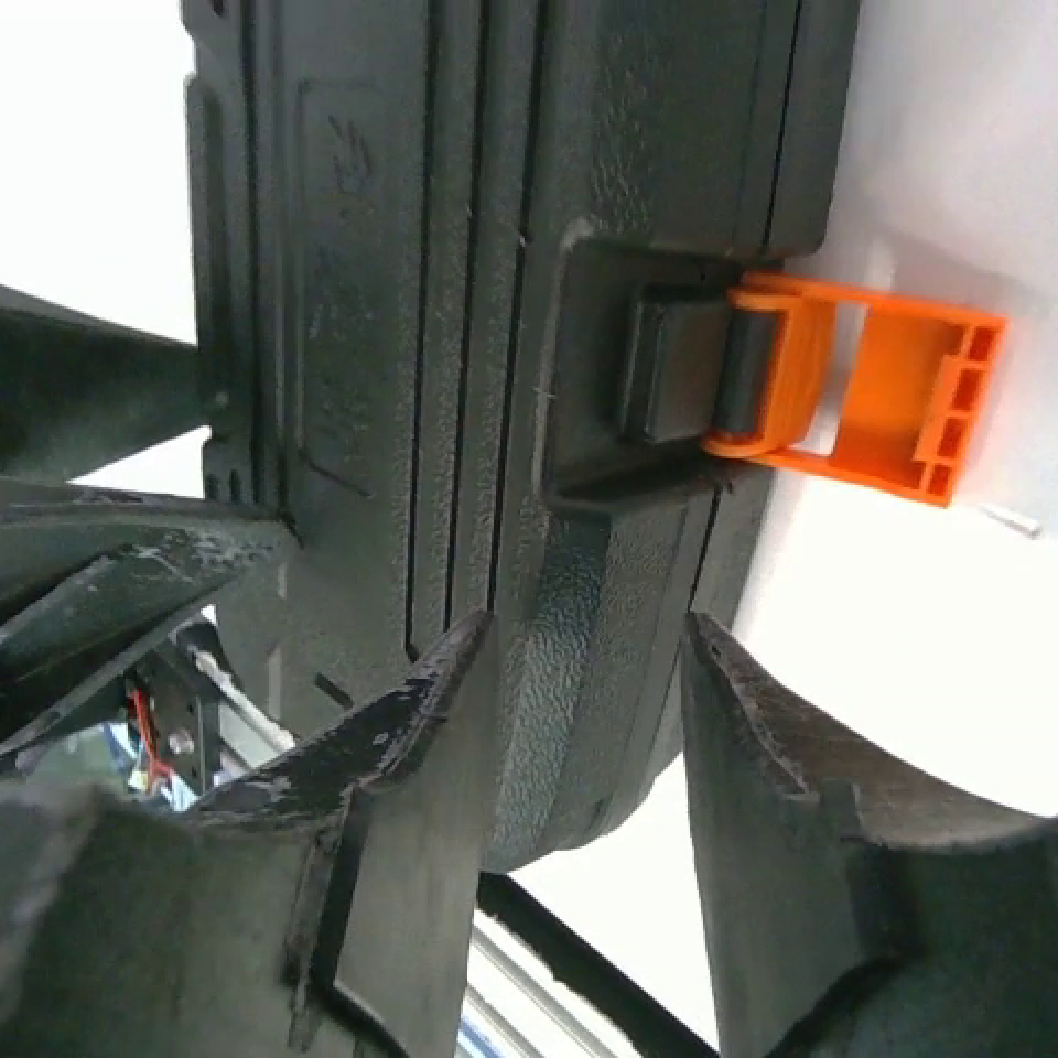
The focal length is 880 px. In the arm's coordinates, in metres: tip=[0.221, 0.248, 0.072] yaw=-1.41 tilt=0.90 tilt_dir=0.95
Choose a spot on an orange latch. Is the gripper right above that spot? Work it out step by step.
Orange latch: at (867, 397)
Where the gripper would land: (700, 567)
Error right in the picture ≈ 0.020 m
Error up in the picture ≈ 0.033 m
Picture right, in the arm's axes = (cos(yaw), sin(yaw)) = (cos(-1.41), sin(-1.41)) = (0.160, -0.987)
Picture up, in the arm's axes = (-sin(yaw), cos(yaw)) = (0.987, 0.160)
Move = error right · picture right + error up · picture up = 0.020 · (0.160, -0.987) + 0.033 · (0.987, 0.160) = (0.036, -0.014) m
New position = tip + move = (0.221, 0.248) + (0.036, -0.014) = (0.257, 0.234) m
Distance to move = √(0.036² + (-0.014)²) = 0.039 m
Lined up (within 0.02 m)? 0.039 ≥ 0.02, so no
